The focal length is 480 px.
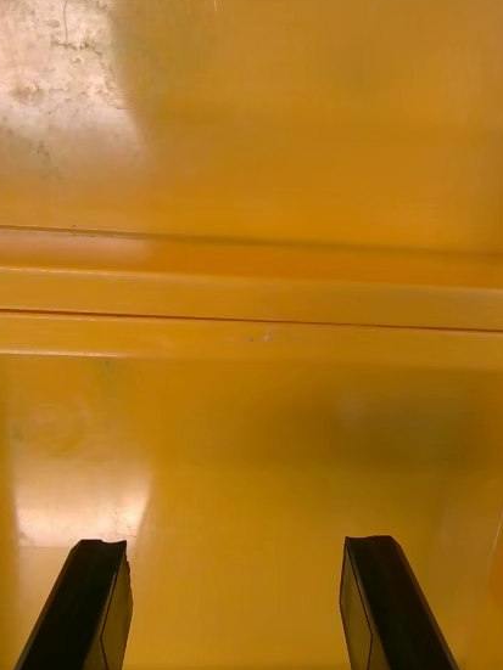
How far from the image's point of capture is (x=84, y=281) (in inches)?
6.13

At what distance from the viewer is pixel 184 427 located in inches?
9.68

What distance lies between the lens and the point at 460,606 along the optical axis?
299 millimetres

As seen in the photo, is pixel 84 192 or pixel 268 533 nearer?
pixel 84 192

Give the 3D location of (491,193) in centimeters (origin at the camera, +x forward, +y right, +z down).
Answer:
(22.1, 11.1, -6.5)

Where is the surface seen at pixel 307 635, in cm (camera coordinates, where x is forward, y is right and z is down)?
(29.8, 3.5, 18.7)

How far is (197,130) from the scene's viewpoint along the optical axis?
0.664 ft

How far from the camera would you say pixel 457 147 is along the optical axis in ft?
0.699

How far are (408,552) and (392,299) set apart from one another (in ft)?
0.620

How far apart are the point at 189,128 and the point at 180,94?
1.4cm

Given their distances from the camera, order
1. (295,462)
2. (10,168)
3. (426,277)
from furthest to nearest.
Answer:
(295,462) > (10,168) > (426,277)

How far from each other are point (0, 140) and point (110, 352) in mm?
111

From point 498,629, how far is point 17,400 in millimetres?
304

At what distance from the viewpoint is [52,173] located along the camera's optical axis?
0.667 feet

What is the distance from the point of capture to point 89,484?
253 millimetres

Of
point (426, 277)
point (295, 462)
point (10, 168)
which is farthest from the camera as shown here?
point (295, 462)

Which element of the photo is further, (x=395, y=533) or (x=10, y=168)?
(x=395, y=533)

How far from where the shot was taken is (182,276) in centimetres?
15.8

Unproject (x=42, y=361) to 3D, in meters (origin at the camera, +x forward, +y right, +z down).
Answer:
(0.229, -0.101, 0.013)

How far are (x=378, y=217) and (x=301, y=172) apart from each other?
0.135 ft

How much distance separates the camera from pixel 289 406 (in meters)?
0.247

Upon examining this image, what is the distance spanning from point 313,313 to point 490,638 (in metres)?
0.264

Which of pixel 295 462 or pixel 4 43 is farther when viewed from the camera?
pixel 295 462
